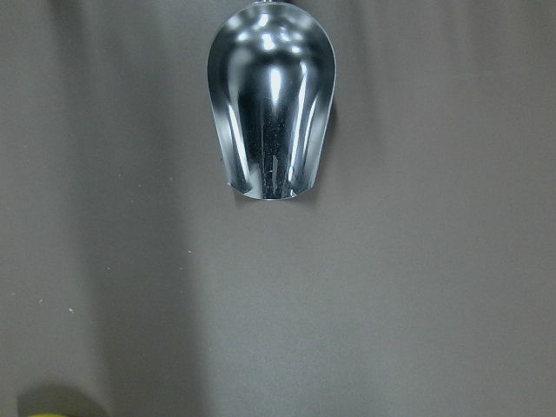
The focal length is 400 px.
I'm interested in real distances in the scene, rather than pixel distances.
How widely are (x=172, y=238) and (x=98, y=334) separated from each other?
0.105m

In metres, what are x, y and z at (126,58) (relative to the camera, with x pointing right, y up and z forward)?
(-0.127, 0.124, 0.335)

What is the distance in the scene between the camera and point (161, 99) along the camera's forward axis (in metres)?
0.337

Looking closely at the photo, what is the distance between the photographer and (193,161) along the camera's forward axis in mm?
340

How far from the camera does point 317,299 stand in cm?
34.8

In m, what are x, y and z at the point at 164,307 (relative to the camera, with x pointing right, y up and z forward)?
(-0.099, -0.086, 0.346)

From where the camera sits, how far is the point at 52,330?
345 millimetres

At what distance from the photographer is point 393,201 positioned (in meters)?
0.345

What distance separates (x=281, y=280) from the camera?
347mm

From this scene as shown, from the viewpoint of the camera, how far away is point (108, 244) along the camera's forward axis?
343mm

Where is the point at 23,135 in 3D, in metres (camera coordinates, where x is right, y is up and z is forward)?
(-0.214, 0.061, 0.337)

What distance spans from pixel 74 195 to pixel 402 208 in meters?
0.280

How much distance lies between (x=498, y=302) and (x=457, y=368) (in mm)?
68

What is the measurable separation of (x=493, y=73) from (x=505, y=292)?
0.620 ft

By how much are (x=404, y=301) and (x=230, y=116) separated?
21.4 cm

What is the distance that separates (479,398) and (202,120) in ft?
1.124

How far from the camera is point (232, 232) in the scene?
1.128 ft

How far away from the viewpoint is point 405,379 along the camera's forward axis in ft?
1.157
